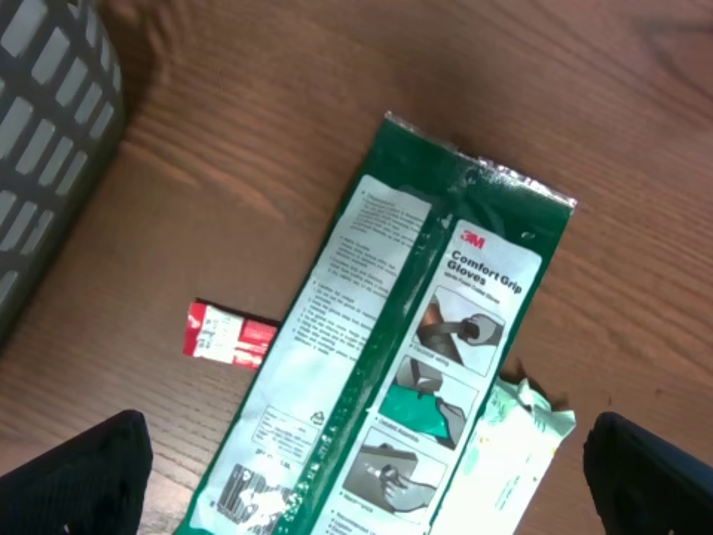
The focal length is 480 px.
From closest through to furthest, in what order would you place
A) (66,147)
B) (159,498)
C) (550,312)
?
(66,147) → (159,498) → (550,312)

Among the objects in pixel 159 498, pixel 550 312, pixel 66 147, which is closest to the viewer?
pixel 66 147

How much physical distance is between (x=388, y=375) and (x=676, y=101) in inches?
12.26

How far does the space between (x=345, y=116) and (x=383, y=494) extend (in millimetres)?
247

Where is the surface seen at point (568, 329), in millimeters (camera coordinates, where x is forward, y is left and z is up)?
(336, -149, -43)

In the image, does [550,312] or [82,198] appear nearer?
[82,198]

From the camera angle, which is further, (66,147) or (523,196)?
(523,196)

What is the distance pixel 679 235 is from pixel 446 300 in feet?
0.652

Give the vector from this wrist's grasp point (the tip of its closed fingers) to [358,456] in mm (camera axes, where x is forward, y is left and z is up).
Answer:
(190, -1, -78)

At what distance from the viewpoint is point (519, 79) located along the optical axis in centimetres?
35.7

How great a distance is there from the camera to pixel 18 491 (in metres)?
0.065

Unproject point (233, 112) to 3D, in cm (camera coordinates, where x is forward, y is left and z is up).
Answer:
(33.2, 8.4, 10.6)

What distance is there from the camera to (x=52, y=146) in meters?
0.248

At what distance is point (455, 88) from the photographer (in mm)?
351

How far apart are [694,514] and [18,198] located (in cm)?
28.5

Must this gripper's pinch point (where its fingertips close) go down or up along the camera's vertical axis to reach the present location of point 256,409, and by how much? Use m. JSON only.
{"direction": "down", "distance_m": 0.051}

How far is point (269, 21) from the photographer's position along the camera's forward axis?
34.3cm

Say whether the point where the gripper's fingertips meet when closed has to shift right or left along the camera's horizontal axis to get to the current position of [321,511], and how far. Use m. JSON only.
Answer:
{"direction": "left", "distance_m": 0.021}

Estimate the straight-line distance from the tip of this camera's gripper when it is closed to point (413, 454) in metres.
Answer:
0.207

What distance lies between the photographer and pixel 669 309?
1.134ft

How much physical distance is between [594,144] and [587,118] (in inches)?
0.84

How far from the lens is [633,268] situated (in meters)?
0.347

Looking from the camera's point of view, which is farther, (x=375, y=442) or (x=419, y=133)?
(x=419, y=133)

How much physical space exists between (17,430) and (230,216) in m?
0.183

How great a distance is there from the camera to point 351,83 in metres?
0.343

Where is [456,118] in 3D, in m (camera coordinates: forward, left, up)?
(0.348, -0.073, 0.108)

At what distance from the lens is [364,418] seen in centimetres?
28.7
